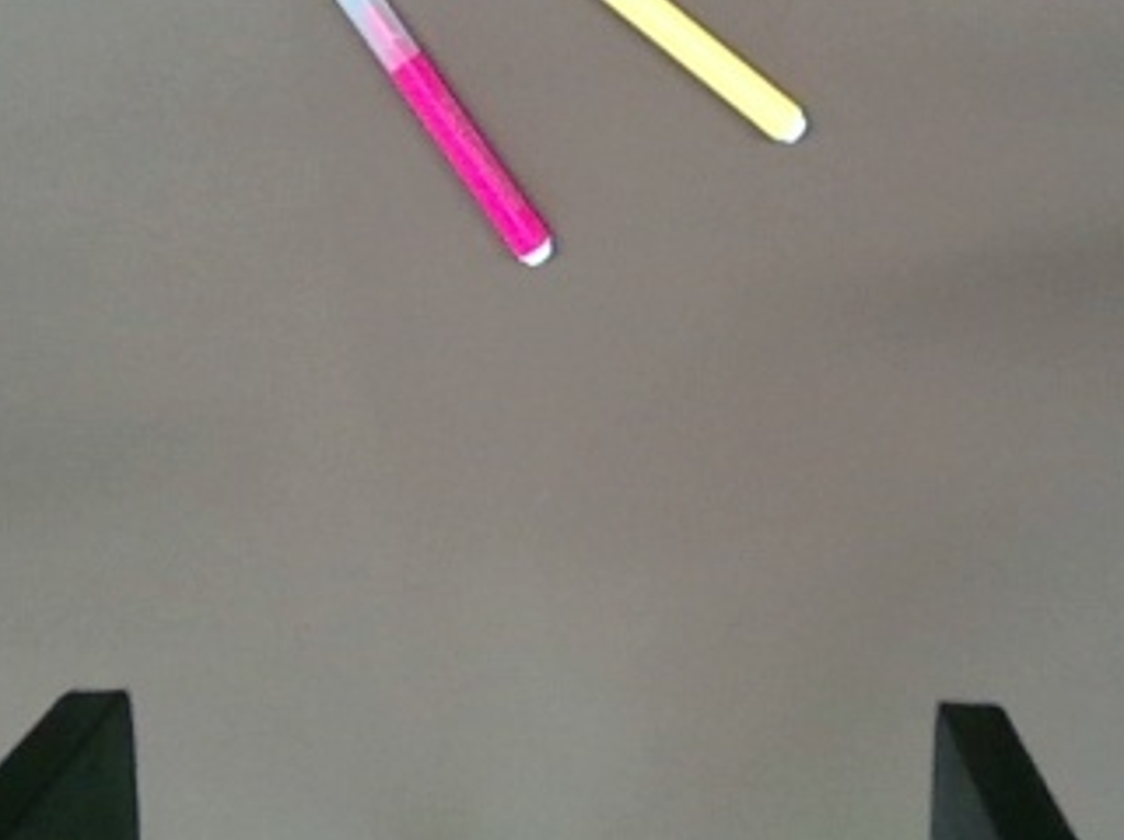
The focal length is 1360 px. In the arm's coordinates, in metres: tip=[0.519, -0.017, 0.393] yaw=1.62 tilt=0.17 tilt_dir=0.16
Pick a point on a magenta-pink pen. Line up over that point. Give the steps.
Magenta-pink pen: at (365, 5)
Spot straight below the gripper: (579, 110)
Error right in the picture ≈ -0.081 m
Error up in the picture ≈ 0.043 m
Picture right, in the arm's axes = (cos(yaw), sin(yaw)) = (cos(1.62), sin(1.62)) = (-0.049, 0.999)
Picture up, in the arm's axes = (-sin(yaw), cos(yaw)) = (-0.999, -0.049)
Move = error right × picture right + error up × picture up = -0.081 × (-0.049, 0.999) + 0.043 × (-0.999, -0.049) = (-0.039, -0.083) m
Goal = tip + move = (0.519, -0.017) + (-0.039, -0.083) = (0.480, -0.100) m
Length of the move = √((-0.039)² + (-0.083)²) = 0.092 m
Lined up before moving (within 0.02 m)? 0.092 ≥ 0.02, so no
